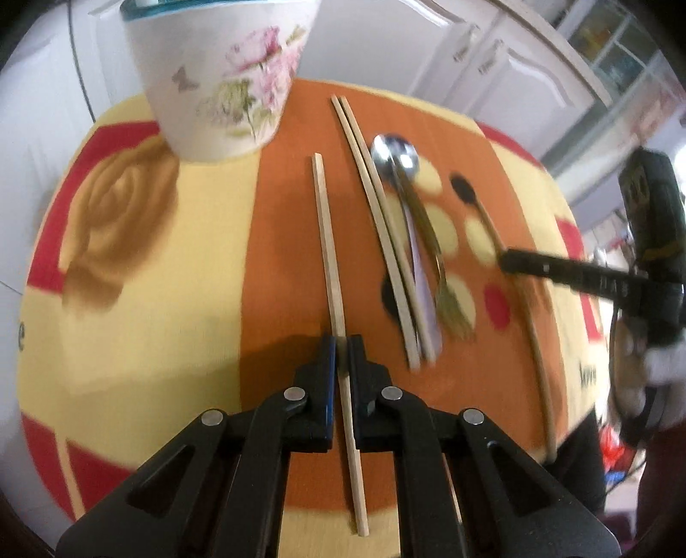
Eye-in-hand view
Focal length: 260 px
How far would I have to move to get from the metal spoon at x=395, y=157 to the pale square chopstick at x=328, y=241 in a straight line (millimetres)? 86 mm
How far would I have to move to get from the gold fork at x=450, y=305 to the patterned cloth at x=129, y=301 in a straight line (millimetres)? 189 mm
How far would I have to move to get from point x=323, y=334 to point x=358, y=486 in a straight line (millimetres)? 83 mm
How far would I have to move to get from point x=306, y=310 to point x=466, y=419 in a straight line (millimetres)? 92 mm
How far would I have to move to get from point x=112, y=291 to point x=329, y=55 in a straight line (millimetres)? 544 mm
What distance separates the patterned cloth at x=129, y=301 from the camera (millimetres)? 109 mm
